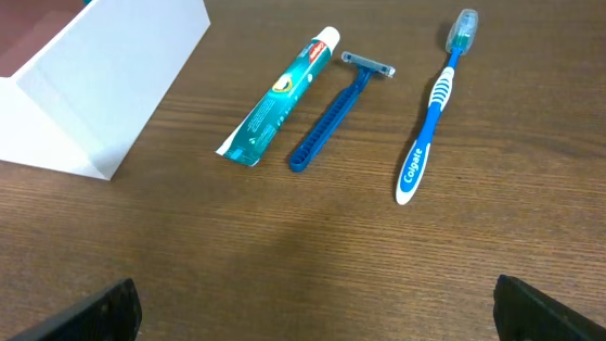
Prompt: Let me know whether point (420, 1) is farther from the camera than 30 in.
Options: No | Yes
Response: No

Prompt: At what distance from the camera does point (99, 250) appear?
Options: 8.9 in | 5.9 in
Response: 8.9 in

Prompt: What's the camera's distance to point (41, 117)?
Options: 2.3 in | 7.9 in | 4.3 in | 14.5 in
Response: 7.9 in

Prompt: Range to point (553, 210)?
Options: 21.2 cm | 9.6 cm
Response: 21.2 cm

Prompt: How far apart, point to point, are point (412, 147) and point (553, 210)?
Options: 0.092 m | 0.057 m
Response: 0.092 m

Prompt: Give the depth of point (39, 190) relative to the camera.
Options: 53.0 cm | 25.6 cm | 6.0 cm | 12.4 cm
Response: 25.6 cm

